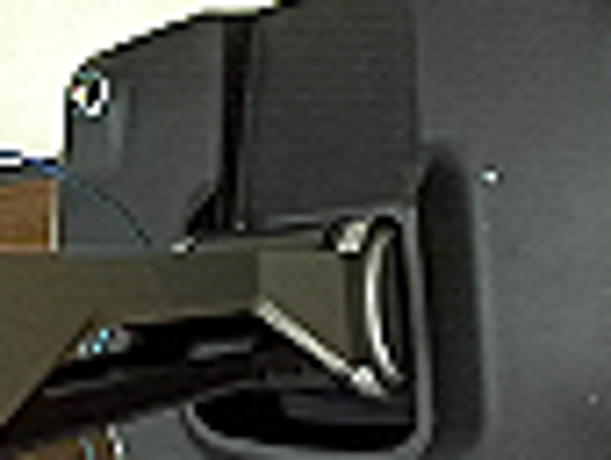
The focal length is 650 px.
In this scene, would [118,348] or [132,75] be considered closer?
[118,348]

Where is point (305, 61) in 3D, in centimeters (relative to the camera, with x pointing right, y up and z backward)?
(0.0, 16.0, -61.1)

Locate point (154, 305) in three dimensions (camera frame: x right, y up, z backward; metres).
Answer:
(-0.067, -0.033, -0.284)

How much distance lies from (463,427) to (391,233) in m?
0.14

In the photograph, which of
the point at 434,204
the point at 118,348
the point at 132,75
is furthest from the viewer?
the point at 132,75

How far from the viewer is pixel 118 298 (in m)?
0.26

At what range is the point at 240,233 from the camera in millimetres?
494

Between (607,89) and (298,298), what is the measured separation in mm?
248

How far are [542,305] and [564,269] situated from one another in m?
0.03

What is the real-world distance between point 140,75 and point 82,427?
482 millimetres

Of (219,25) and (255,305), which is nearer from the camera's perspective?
(255,305)

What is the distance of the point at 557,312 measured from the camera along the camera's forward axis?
16.92 inches

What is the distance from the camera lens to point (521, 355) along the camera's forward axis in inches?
17.09

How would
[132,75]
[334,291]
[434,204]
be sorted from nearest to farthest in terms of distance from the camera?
[334,291]
[434,204]
[132,75]

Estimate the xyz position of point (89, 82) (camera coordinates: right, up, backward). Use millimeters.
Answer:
(-230, 158, -680)

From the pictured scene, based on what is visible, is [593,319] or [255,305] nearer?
[255,305]

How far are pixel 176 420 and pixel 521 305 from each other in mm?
309

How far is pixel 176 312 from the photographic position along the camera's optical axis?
30.1cm

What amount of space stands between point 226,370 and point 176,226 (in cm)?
25.7

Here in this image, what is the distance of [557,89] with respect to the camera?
1.476 feet

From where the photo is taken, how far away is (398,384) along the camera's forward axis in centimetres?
42.4

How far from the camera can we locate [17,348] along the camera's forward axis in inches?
8.27

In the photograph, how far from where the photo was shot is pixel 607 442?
1.331ft
